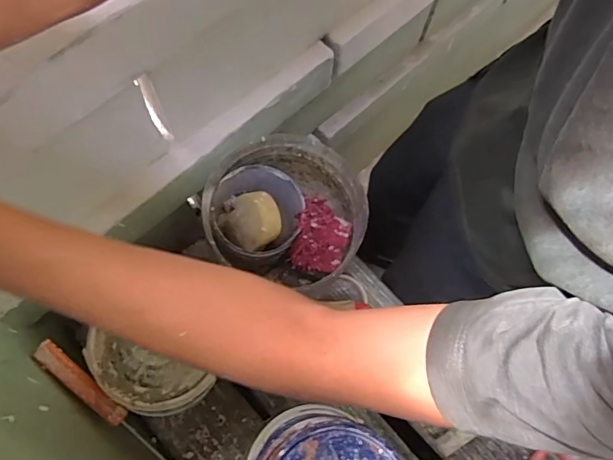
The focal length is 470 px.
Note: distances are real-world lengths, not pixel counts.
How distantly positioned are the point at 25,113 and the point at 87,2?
0.560ft

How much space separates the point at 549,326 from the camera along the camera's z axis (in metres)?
0.22

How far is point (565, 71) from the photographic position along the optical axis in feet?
1.06

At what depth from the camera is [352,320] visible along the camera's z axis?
11.64 inches

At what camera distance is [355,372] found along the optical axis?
0.29 meters

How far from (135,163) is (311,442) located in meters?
0.42

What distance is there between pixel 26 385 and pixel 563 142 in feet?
1.90

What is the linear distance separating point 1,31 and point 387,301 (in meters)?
0.75

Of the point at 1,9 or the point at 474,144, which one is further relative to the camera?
the point at 474,144

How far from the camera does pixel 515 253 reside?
0.51 meters

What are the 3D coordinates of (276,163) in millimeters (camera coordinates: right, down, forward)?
(-53, -117, 838)

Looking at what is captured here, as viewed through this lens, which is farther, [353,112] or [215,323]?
[353,112]

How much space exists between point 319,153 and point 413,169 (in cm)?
16.2

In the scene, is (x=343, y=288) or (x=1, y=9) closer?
(x=1, y=9)

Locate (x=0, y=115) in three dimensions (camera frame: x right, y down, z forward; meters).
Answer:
(-0.245, -0.091, 0.375)

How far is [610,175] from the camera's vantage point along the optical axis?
245 millimetres

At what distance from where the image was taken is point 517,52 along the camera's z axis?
0.58 meters

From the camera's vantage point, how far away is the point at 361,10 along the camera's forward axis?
2.471 ft

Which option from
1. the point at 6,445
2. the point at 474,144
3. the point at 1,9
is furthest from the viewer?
the point at 474,144

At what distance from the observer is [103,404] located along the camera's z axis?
62.0cm

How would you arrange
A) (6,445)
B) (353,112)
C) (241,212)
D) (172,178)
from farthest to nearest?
(353,112) → (241,212) → (172,178) → (6,445)

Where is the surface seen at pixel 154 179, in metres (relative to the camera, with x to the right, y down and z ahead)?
(-0.211, -0.070, 0.652)

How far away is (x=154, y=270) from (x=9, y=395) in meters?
0.32
